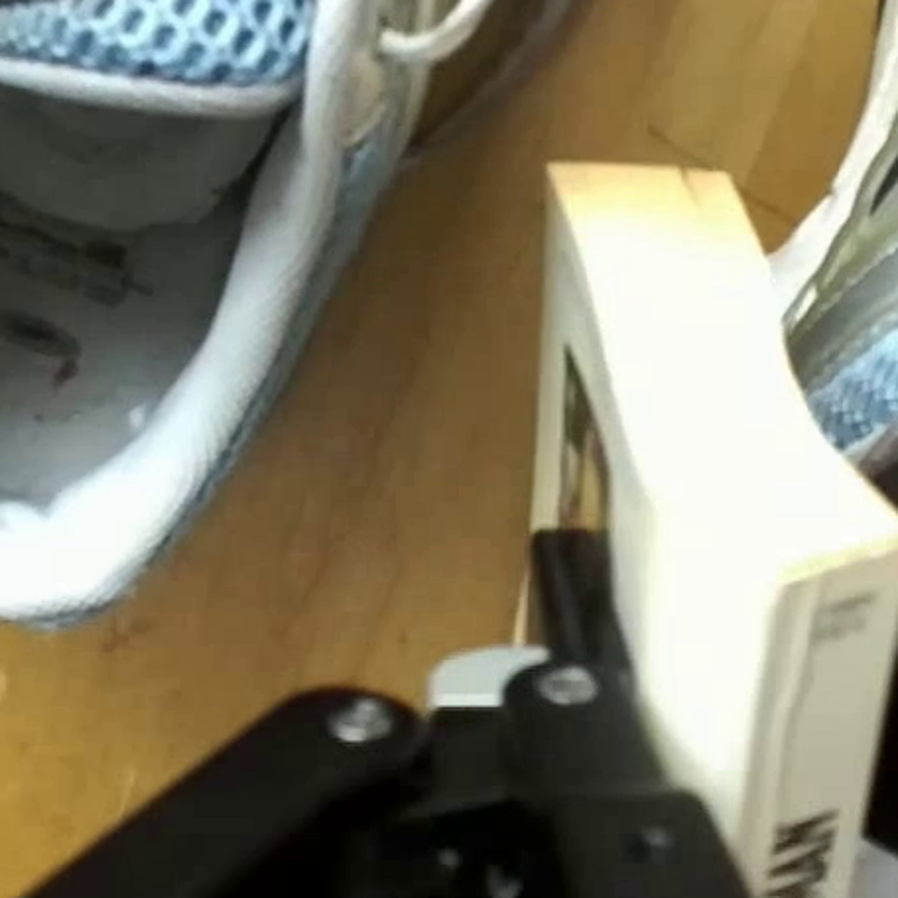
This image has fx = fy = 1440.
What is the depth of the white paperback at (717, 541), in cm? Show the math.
Physical size ~ 2.5 cm
Edges: (614, 595), (855, 470)
Size in pixels = sqrt((855 - 614)**2 + (595 - 470)**2) = 271 px
Distance = focal length * physical size / size in pixels = 1440 * 2.5 / 271 = 13.3 cm
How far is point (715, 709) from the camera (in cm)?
12.4
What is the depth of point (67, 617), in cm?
19.7
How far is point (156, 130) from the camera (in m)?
0.216
